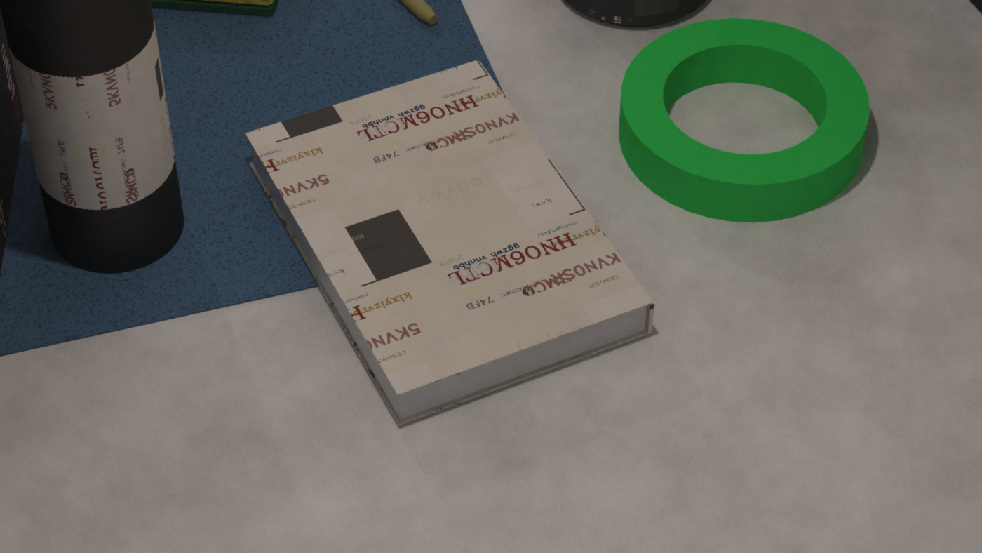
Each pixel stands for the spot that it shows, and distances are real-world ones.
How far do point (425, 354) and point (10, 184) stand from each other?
0.735 feet

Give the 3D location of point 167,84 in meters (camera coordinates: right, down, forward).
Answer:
(-0.157, -0.093, 1.011)

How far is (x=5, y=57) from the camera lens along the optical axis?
0.953 m

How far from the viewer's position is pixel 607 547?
0.825 m

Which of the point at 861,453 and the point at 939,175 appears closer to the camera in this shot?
the point at 861,453

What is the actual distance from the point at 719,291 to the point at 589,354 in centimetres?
7.0

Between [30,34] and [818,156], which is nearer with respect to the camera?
[30,34]

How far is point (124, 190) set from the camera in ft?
2.925

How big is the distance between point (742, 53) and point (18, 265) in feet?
1.157

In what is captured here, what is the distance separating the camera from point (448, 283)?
89.4cm

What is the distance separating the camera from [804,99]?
3.275ft

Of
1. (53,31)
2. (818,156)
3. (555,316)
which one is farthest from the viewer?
(818,156)

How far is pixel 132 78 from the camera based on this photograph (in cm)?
85.5

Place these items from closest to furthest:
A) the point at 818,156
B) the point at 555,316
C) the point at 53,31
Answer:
the point at 53,31
the point at 555,316
the point at 818,156

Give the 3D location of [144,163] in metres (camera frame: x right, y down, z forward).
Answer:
(-0.147, -0.048, 0.889)

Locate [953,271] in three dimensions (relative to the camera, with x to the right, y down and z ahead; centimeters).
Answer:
(20.5, -0.2, 92.7)

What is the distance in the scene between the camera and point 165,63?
1022 mm

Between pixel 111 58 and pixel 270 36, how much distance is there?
0.202 m

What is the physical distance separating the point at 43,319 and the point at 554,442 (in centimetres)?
23.0

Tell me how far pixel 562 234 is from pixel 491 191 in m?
0.041

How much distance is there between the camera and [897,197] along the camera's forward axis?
0.959 meters

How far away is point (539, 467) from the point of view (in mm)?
852

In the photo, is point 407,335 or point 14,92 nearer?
point 407,335
